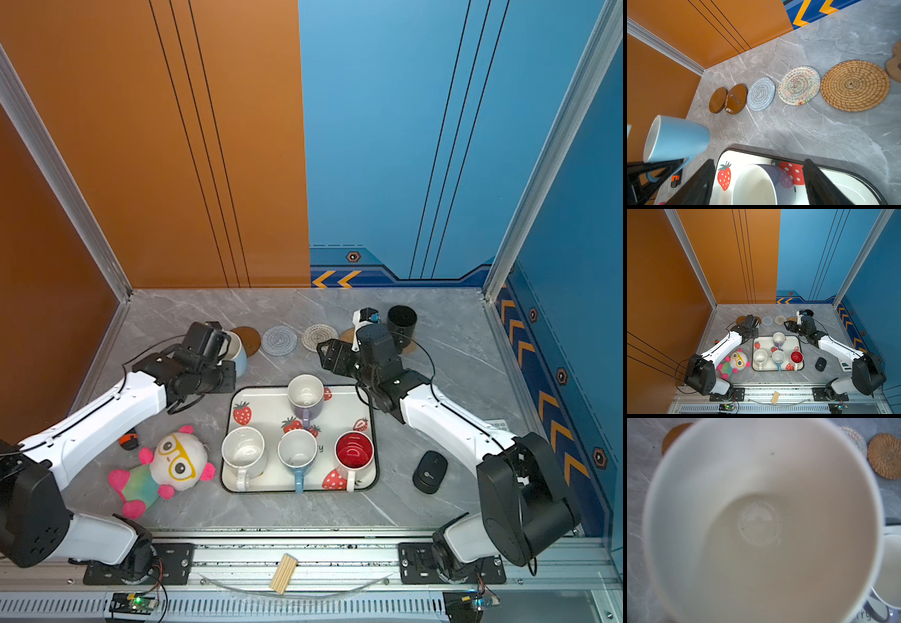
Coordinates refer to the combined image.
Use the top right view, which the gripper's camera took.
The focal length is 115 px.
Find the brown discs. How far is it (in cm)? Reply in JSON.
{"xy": [737, 98], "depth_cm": 41.1}
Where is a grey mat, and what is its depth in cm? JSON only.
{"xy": [761, 94], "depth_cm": 35.9}
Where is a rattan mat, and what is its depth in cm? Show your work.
Position in the image: (855, 85)
Edges: (853, 60), (857, 111)
Size in pixels = √((857 - 853)² + (111 - 60)²) = 51 px
Real size ≈ 10.6 cm
Distance = focal length × real size / size in pixels = 115 × 10.6 / 51 = 23.9 cm
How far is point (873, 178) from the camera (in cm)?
17.2
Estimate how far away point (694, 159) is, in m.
0.439
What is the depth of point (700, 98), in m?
0.600
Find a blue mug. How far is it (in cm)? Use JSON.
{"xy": [678, 138], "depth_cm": 22.7}
